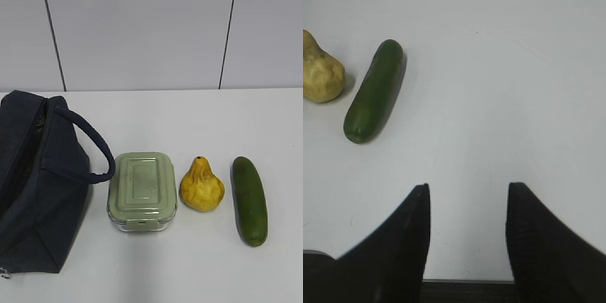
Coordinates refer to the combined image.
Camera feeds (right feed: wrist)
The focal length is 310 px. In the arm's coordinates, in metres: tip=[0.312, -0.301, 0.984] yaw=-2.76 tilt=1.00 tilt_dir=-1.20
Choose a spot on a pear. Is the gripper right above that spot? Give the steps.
Pear: pixel (315, 69)
Where the gripper would land: (458, 286)
Offset right in the picture: about -0.181 m
Offset up in the picture: about 0.244 m
Picture right, in the arm's axes = (cos(yaw), sin(yaw)) = (cos(-2.76), sin(-2.76)) = (-0.928, -0.372)
Picture up, in the arm's axes = (-sin(yaw), cos(yaw)) = (0.372, -0.928)
Move = offset right * picture right + offset up * picture up = -0.181 * (-0.928, -0.372) + 0.244 * (0.372, -0.928) = (0.259, -0.159) m
Goal = tip + move = (0.312, -0.301) + (0.259, -0.159) = (0.571, -0.460) m
Distance to move = sqrt(0.259^2 + (-0.159)^2) = 0.304 m
Lined up (within 0.02 m)? 0.304 >= 0.02, so no
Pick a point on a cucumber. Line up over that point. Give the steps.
Cucumber: pixel (373, 90)
Where the gripper would land: (458, 286)
Offset right in the picture: about -0.110 m
Offset up in the picture: about 0.224 m
Picture right, in the arm's axes = (cos(yaw), sin(yaw)) = (cos(-2.76), sin(-2.76)) = (-0.928, -0.372)
Picture up, in the arm's axes = (-sin(yaw), cos(yaw)) = (0.372, -0.928)
Move = offset right * picture right + offset up * picture up = -0.110 * (-0.928, -0.372) + 0.224 * (0.372, -0.928) = (0.185, -0.167) m
Goal = tip + move = (0.312, -0.301) + (0.185, -0.167) = (0.497, -0.468) m
Distance to move = sqrt(0.185^2 + (-0.167)^2) = 0.249 m
Already lined up (within 0.02 m)? 0.249 >= 0.02, so no
